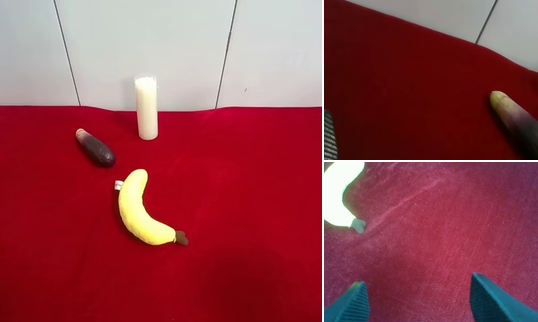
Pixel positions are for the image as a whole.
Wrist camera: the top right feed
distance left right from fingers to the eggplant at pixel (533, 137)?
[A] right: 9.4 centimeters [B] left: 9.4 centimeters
A
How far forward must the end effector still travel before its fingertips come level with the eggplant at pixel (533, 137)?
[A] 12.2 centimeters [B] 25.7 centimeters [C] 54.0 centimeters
B
